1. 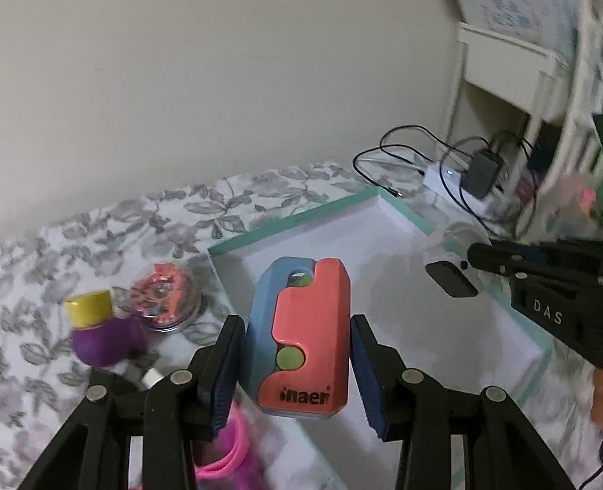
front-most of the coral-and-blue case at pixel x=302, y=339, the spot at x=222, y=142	coral-and-blue case at pixel x=302, y=339
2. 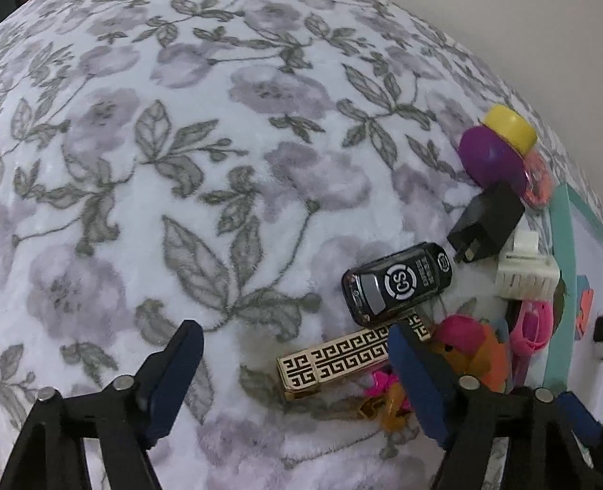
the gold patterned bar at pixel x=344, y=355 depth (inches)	5.1
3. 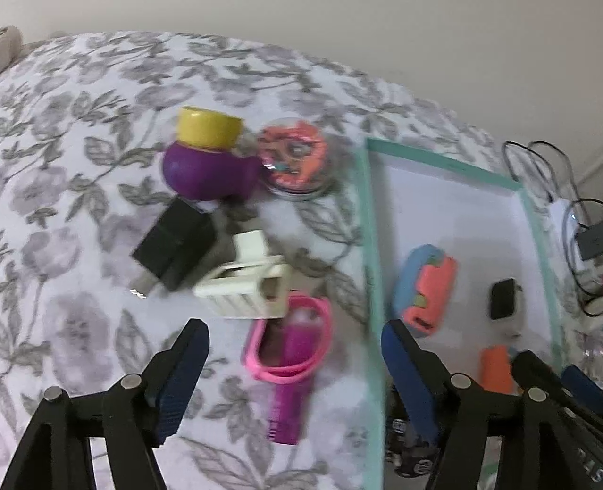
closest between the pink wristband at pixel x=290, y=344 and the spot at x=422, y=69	pink wristband at pixel x=290, y=344
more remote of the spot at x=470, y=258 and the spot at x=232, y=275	spot at x=470, y=258
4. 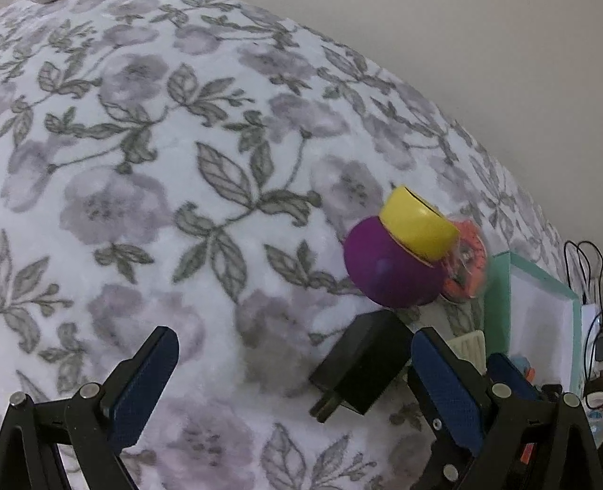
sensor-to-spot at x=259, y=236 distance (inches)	6.8
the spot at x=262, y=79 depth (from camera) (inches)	8.7
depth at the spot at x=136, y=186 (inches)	6.2
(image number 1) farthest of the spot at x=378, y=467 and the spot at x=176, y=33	spot at x=176, y=33
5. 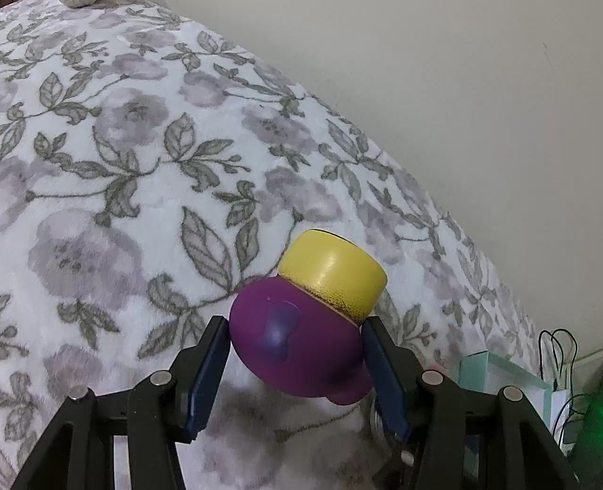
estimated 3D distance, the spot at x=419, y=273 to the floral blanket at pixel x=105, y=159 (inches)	10.7
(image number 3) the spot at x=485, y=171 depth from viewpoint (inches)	10.4
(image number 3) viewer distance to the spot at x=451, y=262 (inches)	8.3
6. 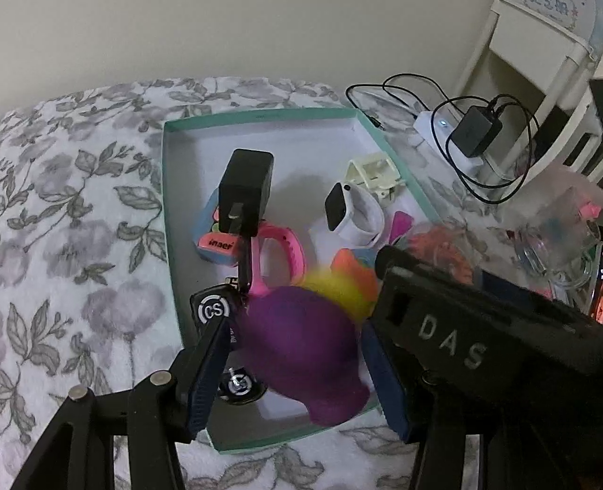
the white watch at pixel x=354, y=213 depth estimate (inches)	9.0
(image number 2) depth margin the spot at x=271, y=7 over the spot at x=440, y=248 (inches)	2.5
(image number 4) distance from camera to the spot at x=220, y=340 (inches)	5.8
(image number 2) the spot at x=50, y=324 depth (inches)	4.5
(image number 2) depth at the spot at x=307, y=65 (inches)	8.1
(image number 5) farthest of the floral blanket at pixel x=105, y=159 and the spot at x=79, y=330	floral blanket at pixel x=105, y=159
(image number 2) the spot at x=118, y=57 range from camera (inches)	6.8
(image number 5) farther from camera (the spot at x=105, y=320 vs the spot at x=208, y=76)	spot at x=208, y=76
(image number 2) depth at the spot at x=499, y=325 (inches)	6.2
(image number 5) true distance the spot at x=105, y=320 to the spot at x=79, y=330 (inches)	0.7
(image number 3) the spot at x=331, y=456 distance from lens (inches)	6.2
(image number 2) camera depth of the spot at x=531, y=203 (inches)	8.2
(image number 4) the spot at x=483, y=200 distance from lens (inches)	10.5
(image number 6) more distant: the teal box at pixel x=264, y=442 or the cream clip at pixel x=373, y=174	cream clip
